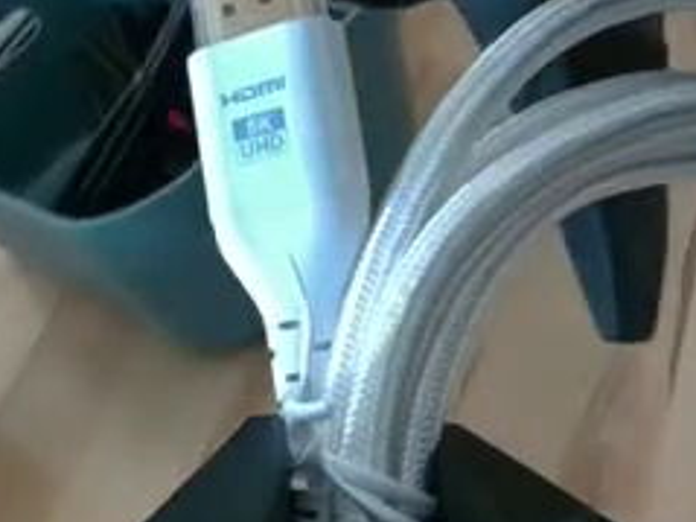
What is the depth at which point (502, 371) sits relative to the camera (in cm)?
28.5

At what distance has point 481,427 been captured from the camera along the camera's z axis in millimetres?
274

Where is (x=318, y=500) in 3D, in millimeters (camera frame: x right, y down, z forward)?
(-3, 24, 95)

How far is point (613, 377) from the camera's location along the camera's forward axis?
27.3 centimetres

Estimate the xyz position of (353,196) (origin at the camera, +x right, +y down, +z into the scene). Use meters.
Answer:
(0.000, -0.007, 0.108)

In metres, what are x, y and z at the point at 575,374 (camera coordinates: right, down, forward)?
(0.065, 0.033, 0.277)

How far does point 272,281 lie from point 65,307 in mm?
282

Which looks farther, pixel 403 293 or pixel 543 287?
pixel 543 287

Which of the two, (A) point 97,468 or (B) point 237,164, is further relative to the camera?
(A) point 97,468

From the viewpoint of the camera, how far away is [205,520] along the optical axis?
78 millimetres

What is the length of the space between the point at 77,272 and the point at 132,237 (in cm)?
6.4

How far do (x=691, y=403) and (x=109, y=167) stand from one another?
0.693ft

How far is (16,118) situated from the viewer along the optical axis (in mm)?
415

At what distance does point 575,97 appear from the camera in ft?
0.382

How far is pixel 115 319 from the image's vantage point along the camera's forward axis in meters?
0.355

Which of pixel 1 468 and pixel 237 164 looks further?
pixel 1 468

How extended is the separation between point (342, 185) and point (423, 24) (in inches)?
13.18

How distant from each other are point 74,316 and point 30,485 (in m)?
0.078

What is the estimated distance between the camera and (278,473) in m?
0.090

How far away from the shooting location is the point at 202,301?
0.294 meters

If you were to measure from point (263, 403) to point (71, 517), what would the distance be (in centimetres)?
7.1
